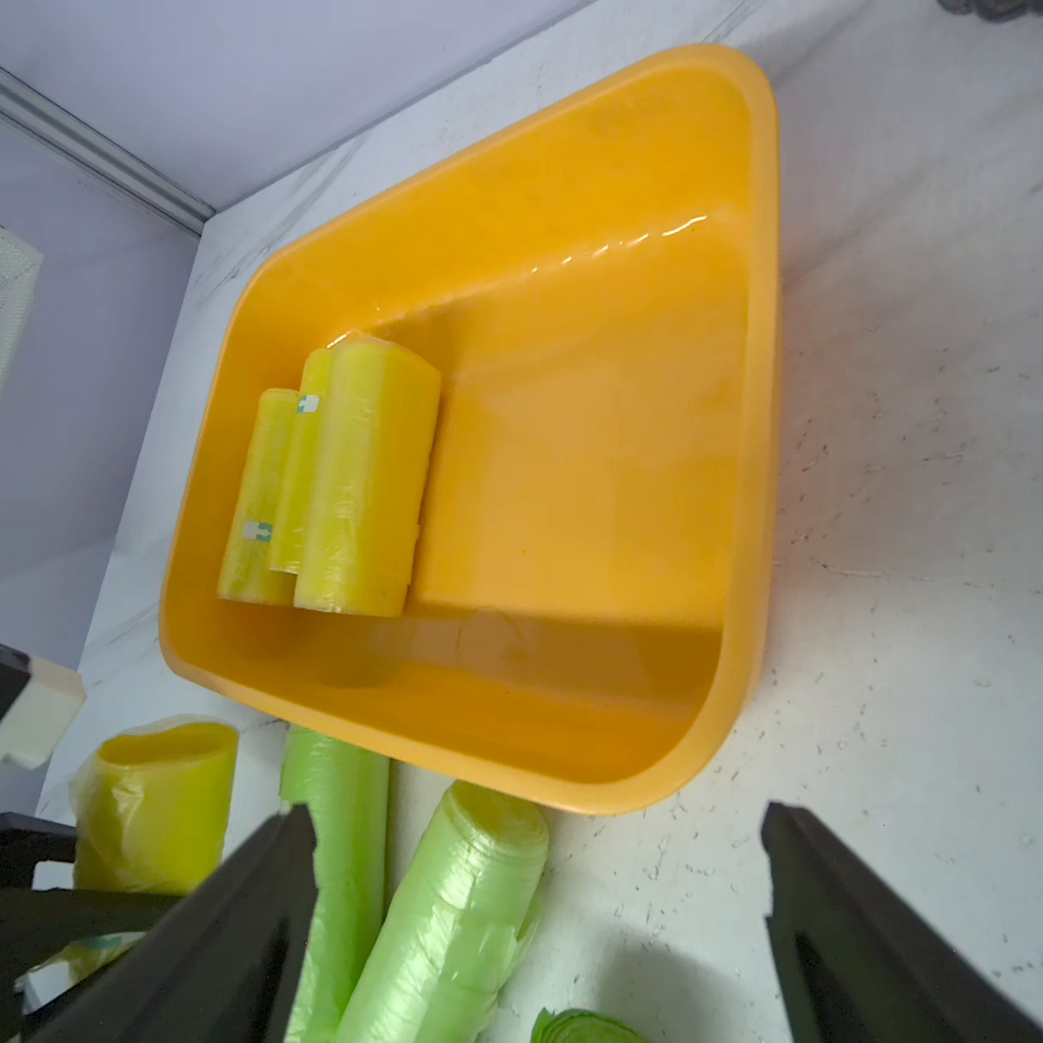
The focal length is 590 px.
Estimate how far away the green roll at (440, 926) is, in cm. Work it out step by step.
Actual size ~ 5.3 cm
Opposite edges: (391, 905), (521, 960)
Apparent size = sqrt((521 - 391)**2 + (960 - 905)**2) = 141 px
Depth = focal length * actual size / apparent size = 590 * 5.3 / 141 = 22.2 cm
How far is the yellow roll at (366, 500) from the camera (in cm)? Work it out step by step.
Actual size ~ 13.3 cm
Opposite edges: (349, 612), (391, 343)
Apparent size = sqrt((391 - 349)**2 + (612 - 343)**2) = 272 px
Depth = focal length * actual size / apparent size = 590 * 13.3 / 272 = 28.8 cm
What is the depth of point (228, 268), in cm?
60.8
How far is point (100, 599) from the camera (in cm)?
59.6
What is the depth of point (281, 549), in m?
0.335
